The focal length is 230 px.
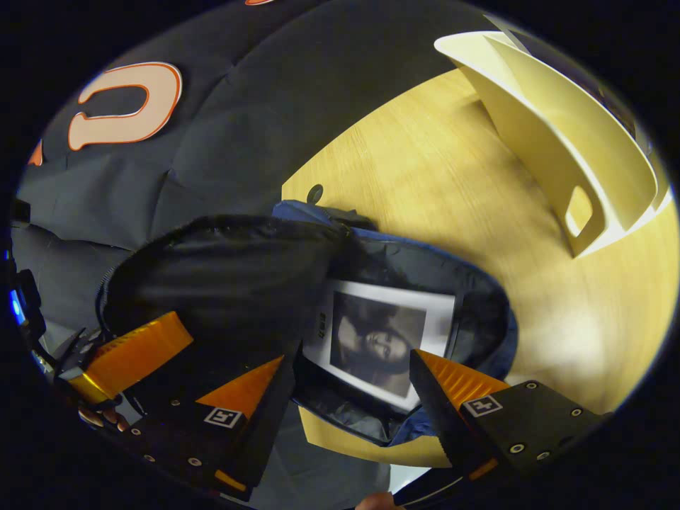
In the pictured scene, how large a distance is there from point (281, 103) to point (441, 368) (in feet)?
1.70

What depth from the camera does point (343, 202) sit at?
43.8 centimetres

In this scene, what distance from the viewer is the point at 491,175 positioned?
0.775 feet

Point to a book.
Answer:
[381, 333]

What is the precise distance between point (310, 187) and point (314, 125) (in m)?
0.18

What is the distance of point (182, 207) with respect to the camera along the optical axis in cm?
53.6

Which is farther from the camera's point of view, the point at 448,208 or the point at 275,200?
the point at 275,200

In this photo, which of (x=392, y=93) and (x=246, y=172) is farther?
(x=246, y=172)

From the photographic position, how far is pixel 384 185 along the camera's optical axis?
0.37 m

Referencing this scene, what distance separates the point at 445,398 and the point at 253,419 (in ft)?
0.29

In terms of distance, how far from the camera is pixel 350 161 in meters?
0.45

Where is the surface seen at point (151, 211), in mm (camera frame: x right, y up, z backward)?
(-546, 149, -475)

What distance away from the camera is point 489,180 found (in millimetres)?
239

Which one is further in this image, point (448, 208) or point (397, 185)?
point (397, 185)

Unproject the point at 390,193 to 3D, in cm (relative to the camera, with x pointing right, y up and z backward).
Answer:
(8.4, 11.7, -35.9)

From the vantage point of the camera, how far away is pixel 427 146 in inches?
12.41

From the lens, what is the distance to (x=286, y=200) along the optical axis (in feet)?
1.10
